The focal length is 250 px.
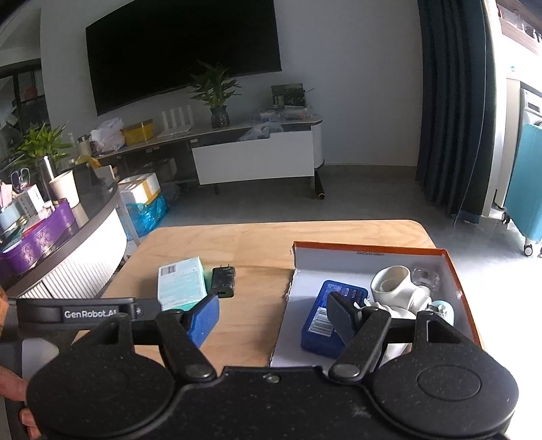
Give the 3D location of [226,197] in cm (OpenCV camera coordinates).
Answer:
(-27.9, -25.2, 149.1)

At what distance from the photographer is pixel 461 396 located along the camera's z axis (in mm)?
38

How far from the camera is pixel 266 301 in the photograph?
331 millimetres

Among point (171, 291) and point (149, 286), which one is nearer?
point (171, 291)

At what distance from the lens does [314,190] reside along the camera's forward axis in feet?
4.65

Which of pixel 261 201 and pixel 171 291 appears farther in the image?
pixel 261 201

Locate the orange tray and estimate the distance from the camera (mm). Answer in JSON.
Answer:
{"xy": [450, 268], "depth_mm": 274}

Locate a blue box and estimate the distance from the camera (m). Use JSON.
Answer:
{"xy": [314, 339], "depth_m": 0.244}

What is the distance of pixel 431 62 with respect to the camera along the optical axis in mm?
923

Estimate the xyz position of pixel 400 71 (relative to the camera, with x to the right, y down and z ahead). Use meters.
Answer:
(0.750, -0.992, 1.121)

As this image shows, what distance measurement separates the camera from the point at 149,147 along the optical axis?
124.4 cm

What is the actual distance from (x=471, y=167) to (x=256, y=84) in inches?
48.75

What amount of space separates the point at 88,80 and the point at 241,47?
1.20 meters

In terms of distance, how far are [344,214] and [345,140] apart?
1.865ft

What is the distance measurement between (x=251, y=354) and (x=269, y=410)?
241 millimetres

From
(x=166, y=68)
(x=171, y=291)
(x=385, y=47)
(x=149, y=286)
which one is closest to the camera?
(x=171, y=291)

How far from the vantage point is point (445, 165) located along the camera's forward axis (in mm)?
1034

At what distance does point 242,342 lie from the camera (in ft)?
0.92

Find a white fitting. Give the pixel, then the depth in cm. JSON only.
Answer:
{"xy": [395, 286], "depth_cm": 26.4}

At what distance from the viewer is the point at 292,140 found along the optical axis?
43.07 inches
